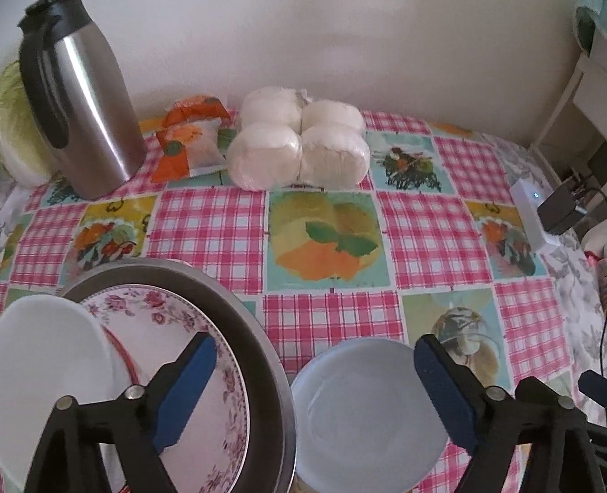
What distance separates the orange packet from the camera? No need to be exact.
Answer:
285 mm
Check whether the distance from the camera to the pale blue bowl near x=368, y=418 exceeds 100 mm.
Answer:
yes
Can you see a round metal tray?
Answer:
yes
What distance separates the spot at pixel x=448, y=306 from the camera? No need to be exact.
Answer:
244 mm
Looking at this photo, what's the depth of the floral plate? No need to be exact.
Answer:
154 mm
Which is nearest the camera out of the spot at pixel x=339, y=81 and the spot at pixel x=512, y=293?
Answer:
the spot at pixel x=512, y=293
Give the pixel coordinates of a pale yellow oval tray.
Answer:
This image doesn't seem to have a pale yellow oval tray in it.
